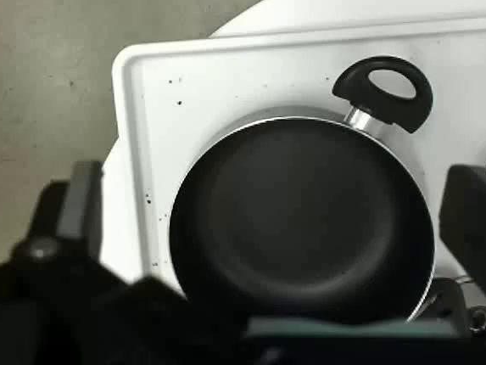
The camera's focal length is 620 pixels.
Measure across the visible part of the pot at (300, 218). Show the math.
Physical size: about 24.0 cm
Opposite edges: (178, 192), (420, 189)
Size in the image = sqrt((420 - 178)^2 + (192 - 189)^2) = 242 px
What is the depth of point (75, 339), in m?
0.100
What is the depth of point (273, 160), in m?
0.692
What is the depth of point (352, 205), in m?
0.689
